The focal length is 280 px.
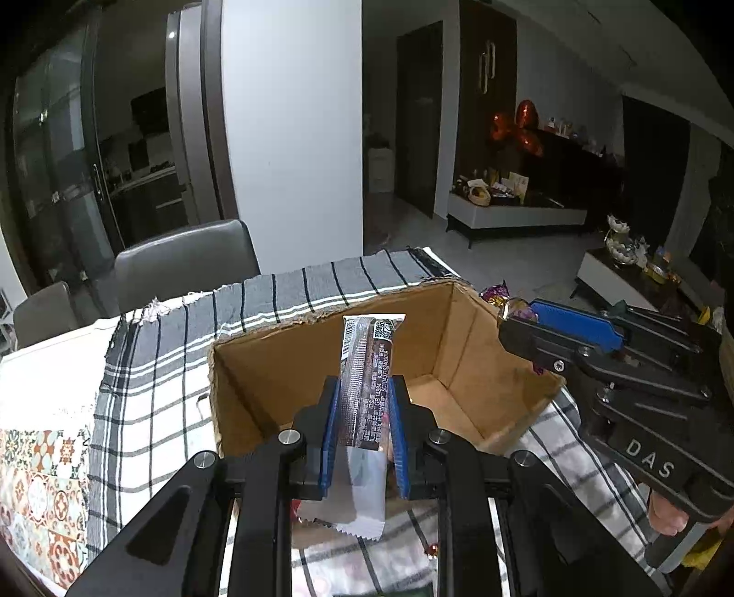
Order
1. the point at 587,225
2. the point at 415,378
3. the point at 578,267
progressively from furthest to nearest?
1. the point at 587,225
2. the point at 578,267
3. the point at 415,378

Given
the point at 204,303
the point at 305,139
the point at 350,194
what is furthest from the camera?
the point at 350,194

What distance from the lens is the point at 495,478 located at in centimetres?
6.1

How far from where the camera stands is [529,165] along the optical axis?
6.849 feet

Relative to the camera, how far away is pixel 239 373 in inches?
8.69

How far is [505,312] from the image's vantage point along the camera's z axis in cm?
13.0

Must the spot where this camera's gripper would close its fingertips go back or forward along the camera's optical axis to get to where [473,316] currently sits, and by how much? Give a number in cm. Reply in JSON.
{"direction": "forward", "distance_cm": 12.4}

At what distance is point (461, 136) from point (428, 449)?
2.54 metres

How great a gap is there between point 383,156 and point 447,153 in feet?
3.63

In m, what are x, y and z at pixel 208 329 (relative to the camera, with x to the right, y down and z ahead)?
(-0.266, 0.028, 0.432)

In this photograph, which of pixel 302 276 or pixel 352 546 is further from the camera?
pixel 302 276

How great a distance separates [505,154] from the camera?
2058 mm

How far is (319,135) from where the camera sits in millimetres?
1043

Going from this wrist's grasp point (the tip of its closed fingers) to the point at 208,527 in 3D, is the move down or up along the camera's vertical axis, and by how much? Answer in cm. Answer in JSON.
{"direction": "down", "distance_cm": 1.7}

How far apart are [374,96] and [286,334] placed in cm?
368.5

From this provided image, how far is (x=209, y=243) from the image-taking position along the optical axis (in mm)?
535

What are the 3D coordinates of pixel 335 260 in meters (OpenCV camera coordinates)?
(-0.152, -0.277, 1.474)

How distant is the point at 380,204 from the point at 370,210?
0.798 feet

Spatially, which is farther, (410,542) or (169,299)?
(169,299)

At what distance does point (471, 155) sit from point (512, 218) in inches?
25.89

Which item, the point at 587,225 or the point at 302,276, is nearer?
the point at 302,276

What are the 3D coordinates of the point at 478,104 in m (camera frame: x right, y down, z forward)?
(0.964, -1.742, 1.751)

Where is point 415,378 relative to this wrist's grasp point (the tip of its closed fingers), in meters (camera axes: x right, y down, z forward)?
(0.064, 0.047, 0.211)

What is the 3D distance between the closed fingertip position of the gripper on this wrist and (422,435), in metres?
0.05

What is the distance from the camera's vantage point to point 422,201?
2.81 meters

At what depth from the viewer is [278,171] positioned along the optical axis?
1089 mm
